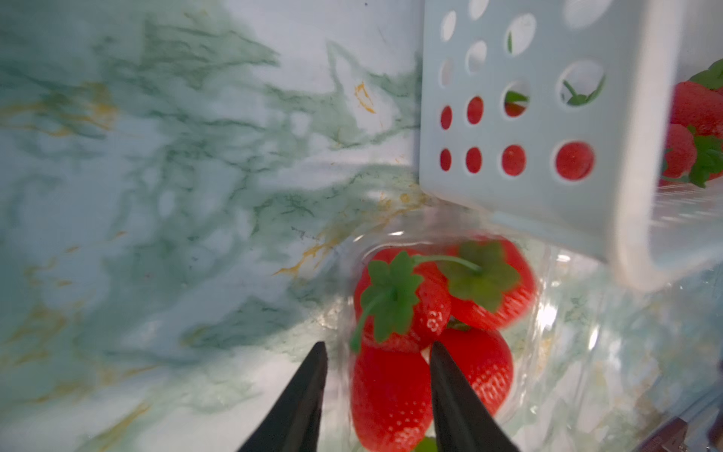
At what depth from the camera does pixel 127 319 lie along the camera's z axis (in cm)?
8.5

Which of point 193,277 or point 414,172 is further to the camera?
point 414,172

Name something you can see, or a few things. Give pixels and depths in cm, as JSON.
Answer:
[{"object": "container wall", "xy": [547, 313], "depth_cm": 19.0}]

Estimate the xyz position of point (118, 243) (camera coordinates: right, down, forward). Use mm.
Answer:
(-82, 9, 81)

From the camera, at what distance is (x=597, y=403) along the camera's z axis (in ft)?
0.829

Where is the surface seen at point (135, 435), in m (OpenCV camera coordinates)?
(-0.086, 0.076, 0.092)

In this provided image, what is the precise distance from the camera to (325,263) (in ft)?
0.364

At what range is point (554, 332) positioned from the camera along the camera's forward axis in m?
0.198

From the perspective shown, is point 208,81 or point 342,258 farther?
point 342,258

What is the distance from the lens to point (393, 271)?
104 millimetres

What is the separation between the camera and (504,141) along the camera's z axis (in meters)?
0.071

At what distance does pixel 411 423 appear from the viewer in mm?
97

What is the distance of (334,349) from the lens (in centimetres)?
12.0

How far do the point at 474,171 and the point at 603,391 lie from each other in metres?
0.318

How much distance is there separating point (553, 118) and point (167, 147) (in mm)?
110

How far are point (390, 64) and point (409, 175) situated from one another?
4.5 centimetres

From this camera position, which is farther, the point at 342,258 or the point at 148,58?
the point at 342,258

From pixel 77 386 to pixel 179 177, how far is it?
72 mm
